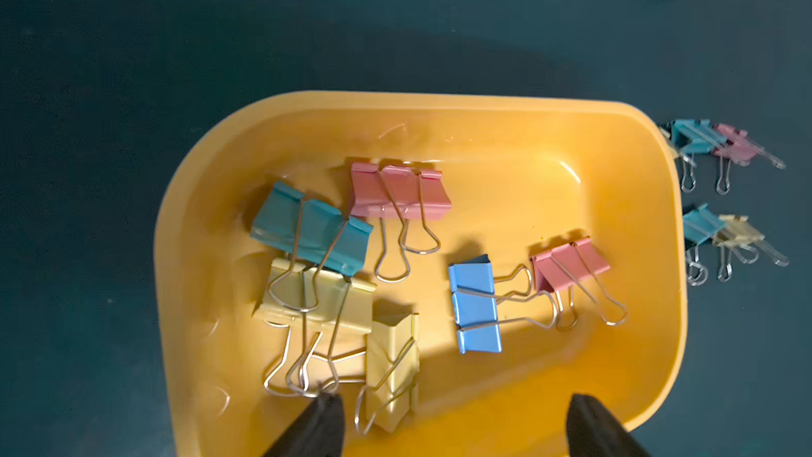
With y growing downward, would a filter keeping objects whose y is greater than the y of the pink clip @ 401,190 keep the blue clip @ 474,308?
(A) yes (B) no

A

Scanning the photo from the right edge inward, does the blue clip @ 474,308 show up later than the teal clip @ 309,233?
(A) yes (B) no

B

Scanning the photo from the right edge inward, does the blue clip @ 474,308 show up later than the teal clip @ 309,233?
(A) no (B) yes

A

